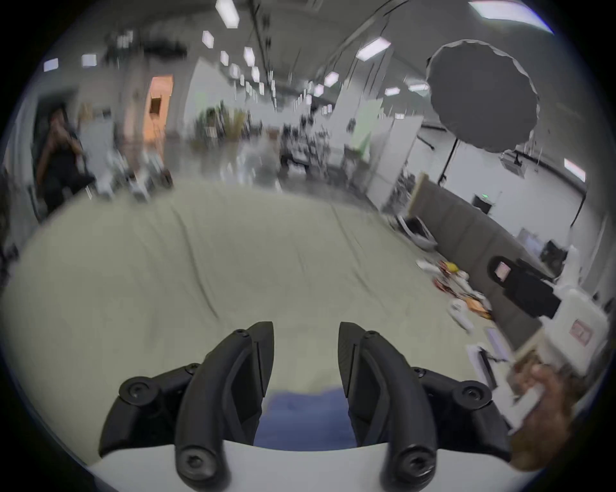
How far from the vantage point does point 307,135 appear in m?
3.488

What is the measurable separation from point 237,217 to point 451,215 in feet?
3.548

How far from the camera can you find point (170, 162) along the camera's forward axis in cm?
246.0

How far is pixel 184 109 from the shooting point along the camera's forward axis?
3.972 meters

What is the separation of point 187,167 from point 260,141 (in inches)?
158.05

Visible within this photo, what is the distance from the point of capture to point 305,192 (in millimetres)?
2692

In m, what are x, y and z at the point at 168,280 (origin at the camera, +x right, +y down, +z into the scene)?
(-0.283, 0.068, 0.298)

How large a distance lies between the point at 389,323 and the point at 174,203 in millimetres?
765

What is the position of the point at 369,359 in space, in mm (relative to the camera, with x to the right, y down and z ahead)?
(27, 49, 67)

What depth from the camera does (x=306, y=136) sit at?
139.10 inches

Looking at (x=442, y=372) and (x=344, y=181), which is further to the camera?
(x=344, y=181)

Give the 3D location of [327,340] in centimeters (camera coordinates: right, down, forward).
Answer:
(3.6, 17.7, 31.5)

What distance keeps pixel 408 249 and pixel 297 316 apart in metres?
0.699

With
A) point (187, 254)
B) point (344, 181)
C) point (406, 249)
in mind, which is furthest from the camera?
point (344, 181)

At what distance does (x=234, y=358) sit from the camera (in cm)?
6.4

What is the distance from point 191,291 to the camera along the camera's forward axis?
0.301 meters

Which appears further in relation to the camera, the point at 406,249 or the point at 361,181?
the point at 361,181

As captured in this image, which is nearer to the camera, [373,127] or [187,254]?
[187,254]

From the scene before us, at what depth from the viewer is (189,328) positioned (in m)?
0.244

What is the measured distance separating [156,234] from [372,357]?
1.775ft

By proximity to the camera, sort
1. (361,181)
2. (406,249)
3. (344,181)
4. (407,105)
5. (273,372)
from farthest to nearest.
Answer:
(407,105)
(344,181)
(361,181)
(406,249)
(273,372)

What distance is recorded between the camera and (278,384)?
22.3cm

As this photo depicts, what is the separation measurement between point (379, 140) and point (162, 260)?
4069mm
